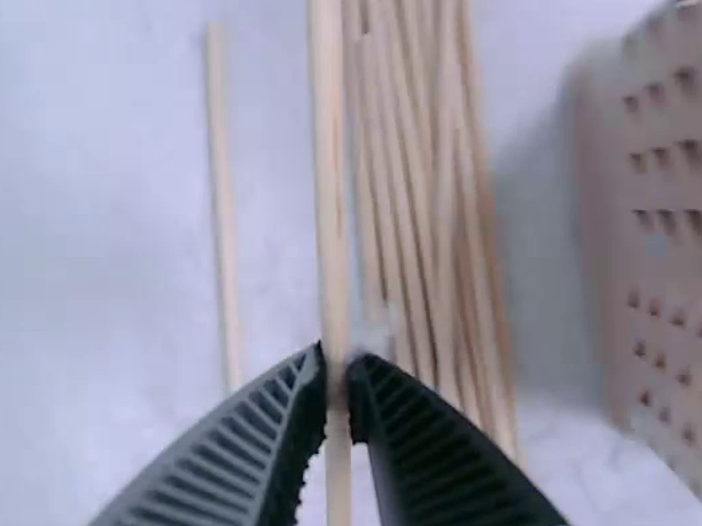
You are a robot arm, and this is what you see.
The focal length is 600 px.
### need distance the spot at (x=11, y=345) to the spot at (x=673, y=216)
Measure in millimeters. No need to be exact.
232

### Please identify which of the spot at (x=500, y=95) and the spot at (x=673, y=216) is nearest the camera.
spot at (x=673, y=216)

### How far apart are the spot at (x=152, y=253) and the spot at (x=82, y=133) in real space, point to point? Measure in millimeters. No need to be exact.
52

### Where along the depth axis is the spot at (x=11, y=345), counting from the camera? Measure in millimeters. No need to be exact.
237

